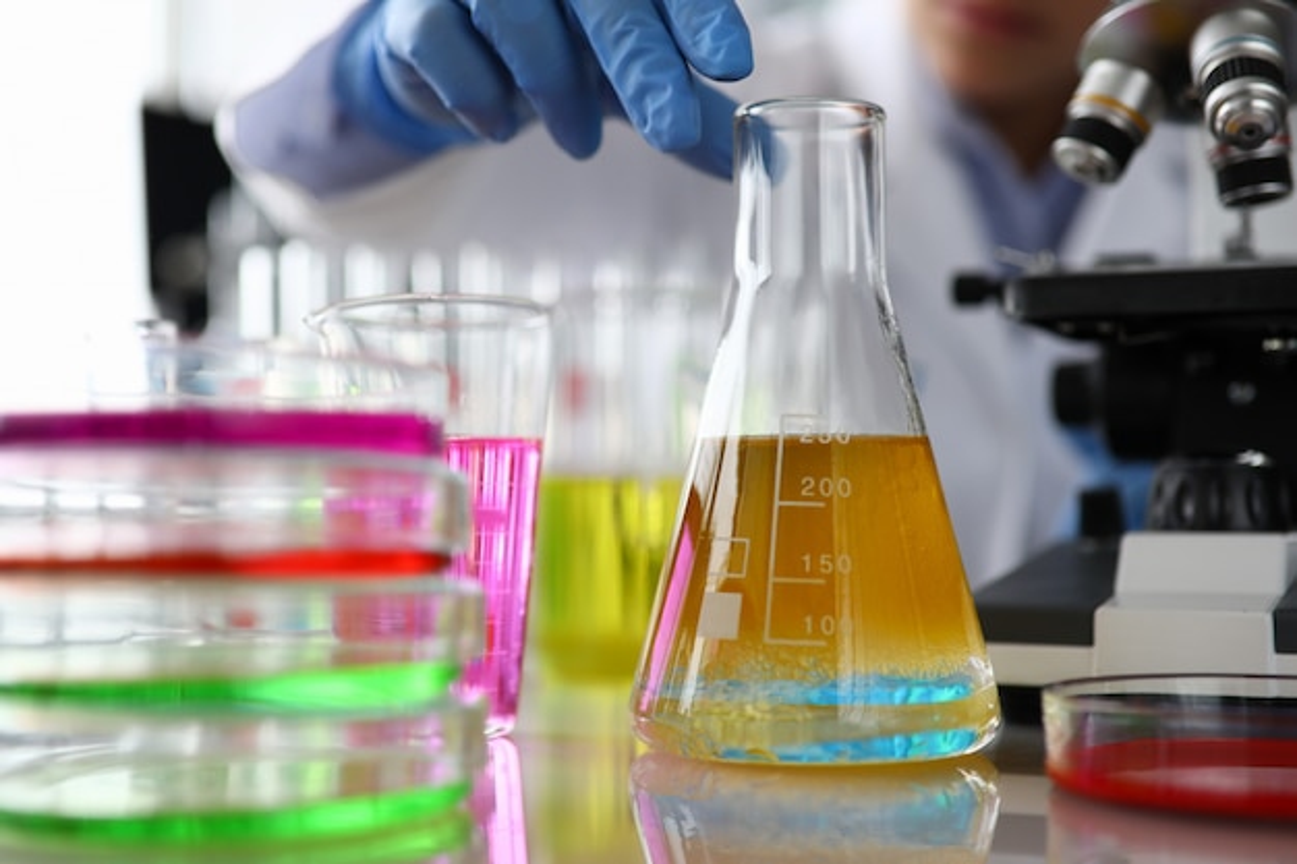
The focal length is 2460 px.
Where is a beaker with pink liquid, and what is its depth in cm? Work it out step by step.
Position in the image: (477, 442)
Edge pixels: (444, 297), (510, 728)
Size in pixels = √((510 − 444)² + (728 − 297)²) = 436 px
Physical size ≈ 10.7 cm
Distance from the camera = focal length × physical size ÷ size in pixels = 2460 × 10.7 ÷ 436 = 60.4 cm
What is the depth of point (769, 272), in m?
0.57
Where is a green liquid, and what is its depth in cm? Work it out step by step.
Position in the image: (599, 570)
Edge pixels: (577, 678), (618, 477)
Size in pixels = √((618 − 577)² + (678 − 477)²) = 205 px
Physical size ≈ 6.4 cm
Distance from the camera = focal length × physical size ÷ size in pixels = 2460 × 6.4 ÷ 205 = 76.8 cm
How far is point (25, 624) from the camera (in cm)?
47.7
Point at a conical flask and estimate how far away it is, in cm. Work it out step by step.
Position in the image: (813, 492)
Edge pixels: (806, 100), (819, 759)
Size in pixels = √((819 − 806)² + (759 − 100)²) = 659 px
Physical size ≈ 14.7 cm
Distance from the camera = focal length × physical size ÷ size in pixels = 2460 × 14.7 ÷ 659 = 54.9 cm
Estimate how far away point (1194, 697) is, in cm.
53.9
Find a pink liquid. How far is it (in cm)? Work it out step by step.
Position in the image: (500, 560)
Edge pixels: (498, 438), (500, 732)
Size in pixels = √((500 − 498)² + (732 − 438)²) = 294 px
Physical size ≈ 7.2 cm
Distance from the camera = focal length × physical size ÷ size in pixels = 2460 × 7.2 ÷ 294 = 60.2 cm
